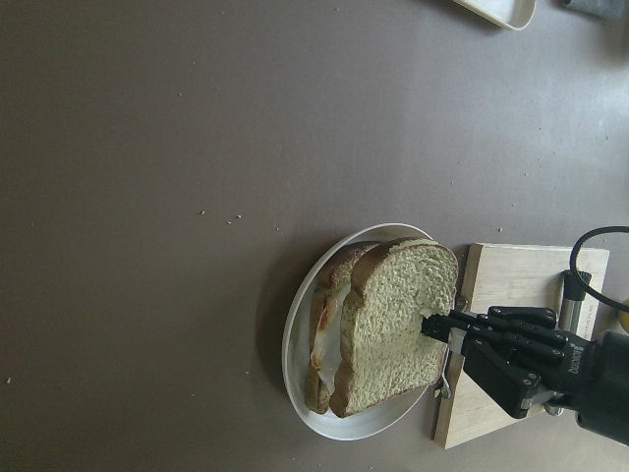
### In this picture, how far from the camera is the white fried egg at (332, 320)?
14.5 inches

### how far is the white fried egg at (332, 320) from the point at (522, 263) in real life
11.5 inches

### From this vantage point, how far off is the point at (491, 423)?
22.6 inches

